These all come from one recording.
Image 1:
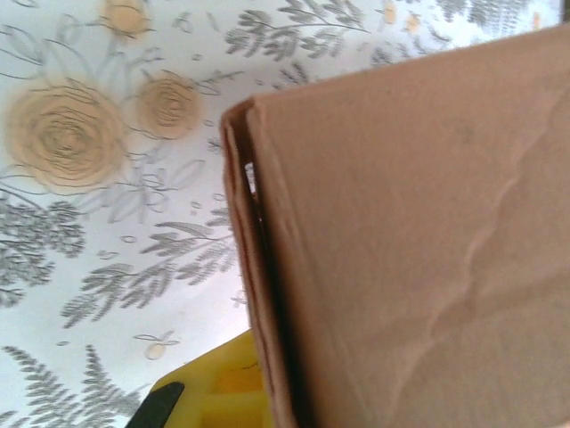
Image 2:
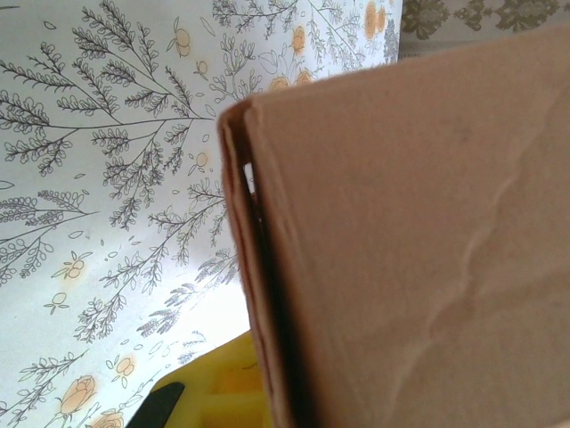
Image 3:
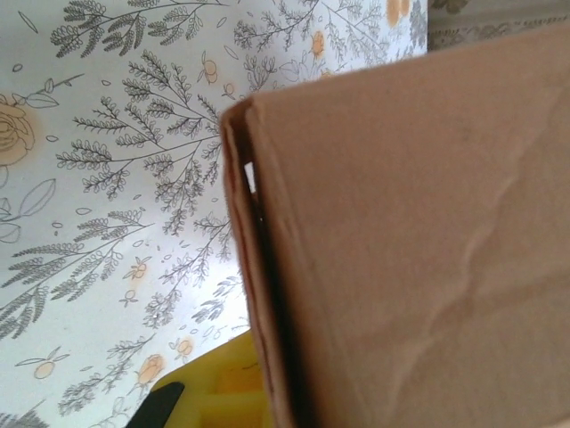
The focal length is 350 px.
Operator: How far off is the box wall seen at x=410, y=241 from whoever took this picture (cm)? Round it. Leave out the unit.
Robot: 6
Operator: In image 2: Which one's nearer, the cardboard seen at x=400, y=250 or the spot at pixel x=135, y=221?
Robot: cardboard seen at x=400, y=250
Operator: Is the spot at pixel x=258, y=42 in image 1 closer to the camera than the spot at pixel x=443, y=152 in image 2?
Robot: no
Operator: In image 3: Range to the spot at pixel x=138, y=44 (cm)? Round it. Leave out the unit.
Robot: 18
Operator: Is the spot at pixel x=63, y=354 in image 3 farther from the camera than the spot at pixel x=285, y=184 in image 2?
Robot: yes
